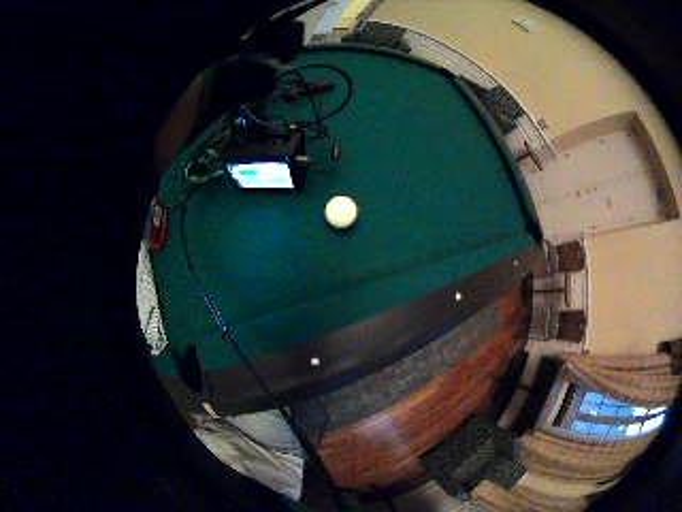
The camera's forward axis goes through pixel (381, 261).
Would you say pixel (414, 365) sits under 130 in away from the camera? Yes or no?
yes
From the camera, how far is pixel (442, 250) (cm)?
roughly 33.9 cm
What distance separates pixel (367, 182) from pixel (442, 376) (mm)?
roughly 1951 mm
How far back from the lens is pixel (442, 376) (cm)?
roughly 145.6 cm
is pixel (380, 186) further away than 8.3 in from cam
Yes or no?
yes
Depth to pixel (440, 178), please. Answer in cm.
roughly 35.6 cm
